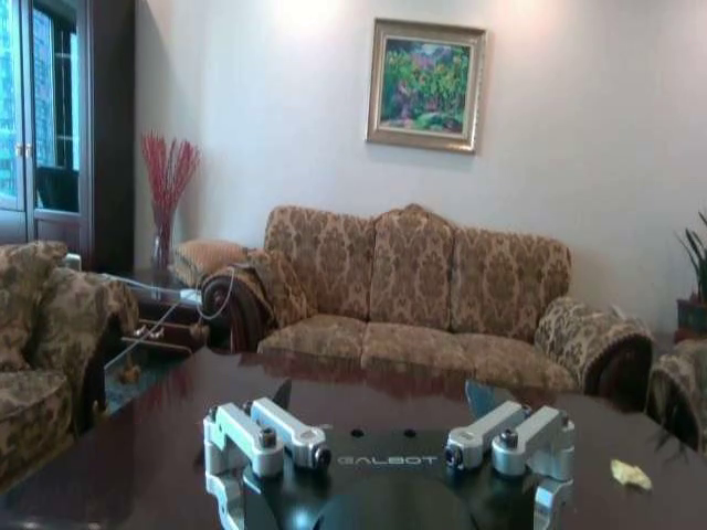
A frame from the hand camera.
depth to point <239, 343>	73.4 in.
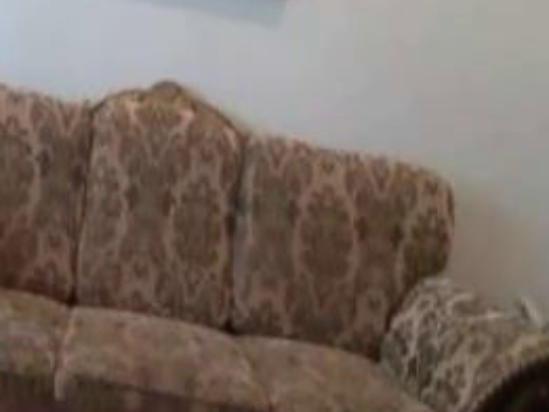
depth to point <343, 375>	83.2 in.
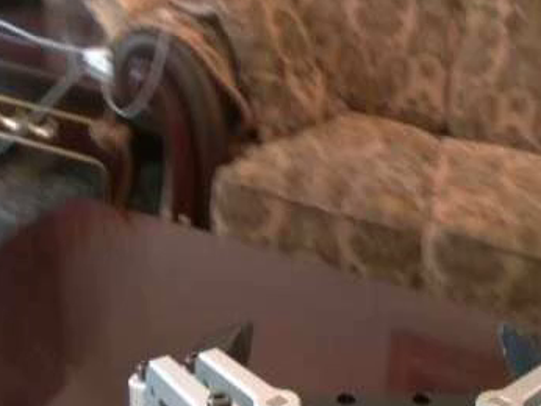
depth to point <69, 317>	28.0 in.
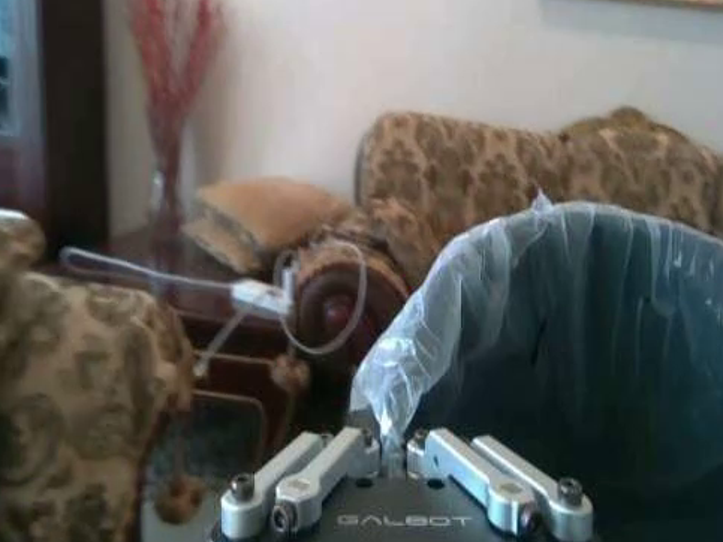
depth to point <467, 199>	68.5 in.
